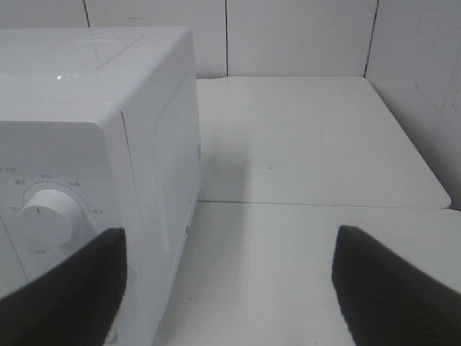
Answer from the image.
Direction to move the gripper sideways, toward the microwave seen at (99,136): left.
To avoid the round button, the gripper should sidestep right.
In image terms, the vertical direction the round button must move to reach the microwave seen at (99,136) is up.
